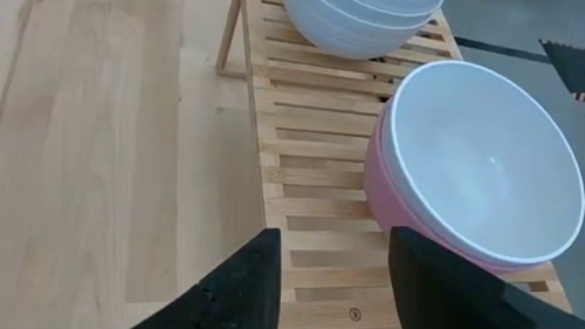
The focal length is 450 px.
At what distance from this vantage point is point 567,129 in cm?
228.7

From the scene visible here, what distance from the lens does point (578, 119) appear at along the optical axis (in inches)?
93.12

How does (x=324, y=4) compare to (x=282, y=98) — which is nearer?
(x=324, y=4)

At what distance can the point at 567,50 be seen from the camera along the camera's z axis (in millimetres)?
2745

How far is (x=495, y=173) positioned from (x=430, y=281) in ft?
0.95

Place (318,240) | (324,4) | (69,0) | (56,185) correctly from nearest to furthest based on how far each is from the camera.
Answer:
(318,240) < (324,4) < (56,185) < (69,0)

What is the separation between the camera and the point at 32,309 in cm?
38.6

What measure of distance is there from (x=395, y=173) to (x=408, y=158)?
6.7 cm

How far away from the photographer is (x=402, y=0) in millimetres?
349

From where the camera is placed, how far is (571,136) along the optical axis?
2.26m

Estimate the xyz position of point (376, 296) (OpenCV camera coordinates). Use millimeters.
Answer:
(59, 93, 310)

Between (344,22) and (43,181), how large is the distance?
0.34 m

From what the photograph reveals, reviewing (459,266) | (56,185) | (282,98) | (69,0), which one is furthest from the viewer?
(69,0)

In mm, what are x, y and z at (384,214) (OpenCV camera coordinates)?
(61, 33, 295)

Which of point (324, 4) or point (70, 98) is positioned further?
point (70, 98)

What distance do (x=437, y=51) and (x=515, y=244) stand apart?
27.7 centimetres

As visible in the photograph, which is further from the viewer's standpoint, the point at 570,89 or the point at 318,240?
the point at 570,89

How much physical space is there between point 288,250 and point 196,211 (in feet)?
0.67

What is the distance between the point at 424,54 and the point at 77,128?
39.4cm

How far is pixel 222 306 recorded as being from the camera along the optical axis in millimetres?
65

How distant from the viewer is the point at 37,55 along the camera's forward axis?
53.1 centimetres

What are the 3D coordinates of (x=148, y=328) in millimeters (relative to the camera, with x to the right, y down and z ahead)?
(-20, 22, 60)

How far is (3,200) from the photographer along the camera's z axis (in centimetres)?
42.7
